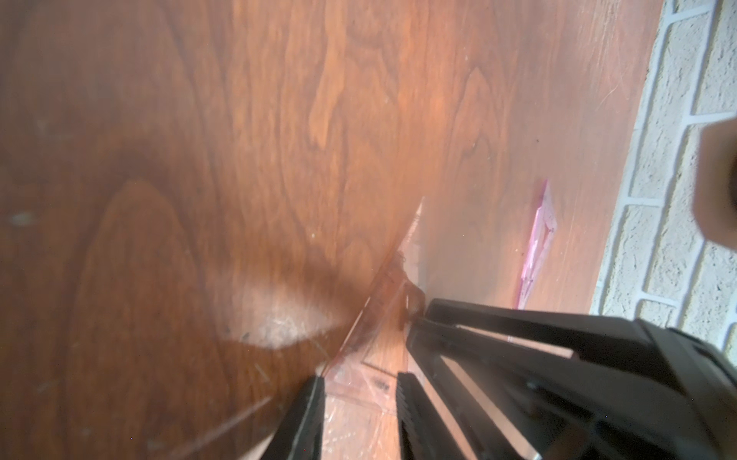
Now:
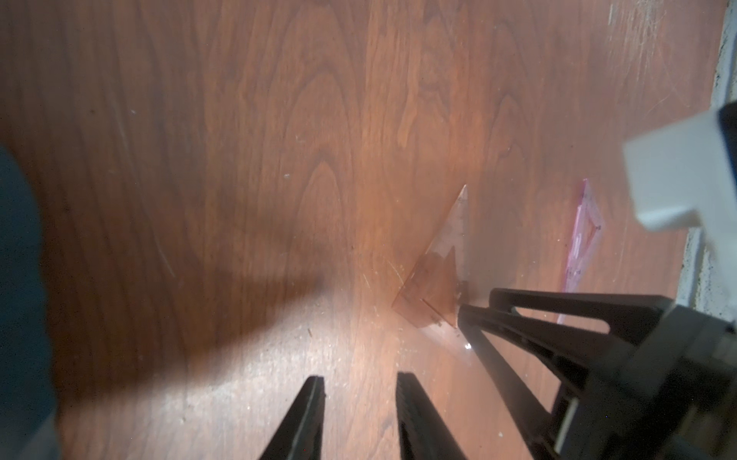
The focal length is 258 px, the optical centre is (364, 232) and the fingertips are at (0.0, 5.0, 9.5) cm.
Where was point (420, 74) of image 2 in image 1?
[349, 14]
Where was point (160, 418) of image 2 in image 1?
out of view
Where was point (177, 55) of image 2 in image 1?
out of view
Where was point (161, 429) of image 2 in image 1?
out of view
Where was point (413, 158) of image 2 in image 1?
[339, 163]
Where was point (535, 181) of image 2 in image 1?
[500, 185]
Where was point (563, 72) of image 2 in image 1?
[537, 45]
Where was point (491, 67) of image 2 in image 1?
[458, 22]
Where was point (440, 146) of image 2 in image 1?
[383, 142]
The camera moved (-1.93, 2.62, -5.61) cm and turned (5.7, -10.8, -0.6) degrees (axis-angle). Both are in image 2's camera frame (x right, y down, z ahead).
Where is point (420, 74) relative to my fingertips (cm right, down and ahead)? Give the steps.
Same point in image 1: (349, 14)
Lens distortion: small
Corrected for the turn = (349, 14) rotated by (-5.7, 10.8, 0.6) degrees = (399, 53)
Disparity in x = 399 − 420 = -21 px
Pixels from centre = 399 − 364 = 35 px
Depth = (focal length × move right − pixels from centre × move ahead) ÷ disparity = (258 × (-1.93) − 35 × (-5.61)) ÷ (-21) = (-497.94 − (-196.35)) ÷ (-21) = -301.59 ÷ (-21) = 14.4 cm
Right of the camera ≈ 3.1 cm
Down from the camera ≈ -8.3 cm
Offset = (right, down, depth) − fingertips = (3.1, -8.3, 14.4) − (0.0, 5.0, 9.5) = (3.1, -13.3, 4.9) cm
Between the fingers? no
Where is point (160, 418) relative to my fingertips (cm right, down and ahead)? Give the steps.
Same point in image 1: out of view, so can't triangulate
Depth by eye ≈ 10.1 cm
Right of the camera ≈ -8.0 cm
Down from the camera ≈ 6.8 cm
Offset = (right, down, depth) − fingertips = (-8.0, 6.8, 10.1) − (0.0, 5.0, 9.5) = (-8.0, 1.8, 0.6) cm
Between the fingers? no
